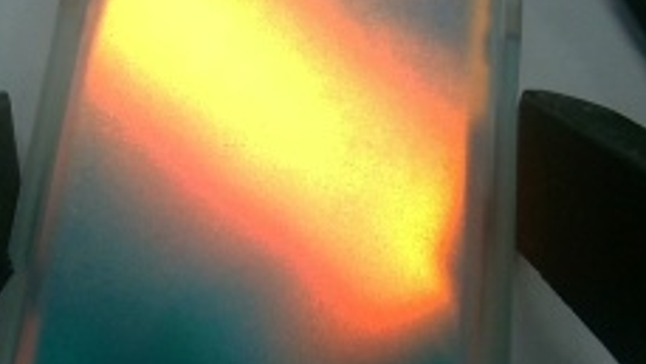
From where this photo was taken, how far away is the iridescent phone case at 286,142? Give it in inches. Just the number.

3.5

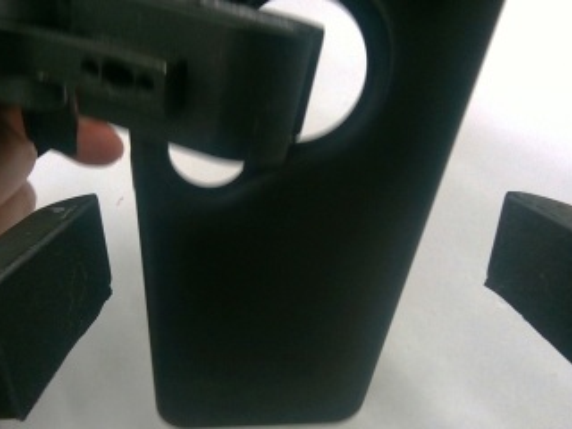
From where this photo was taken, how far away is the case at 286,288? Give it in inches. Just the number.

4.7

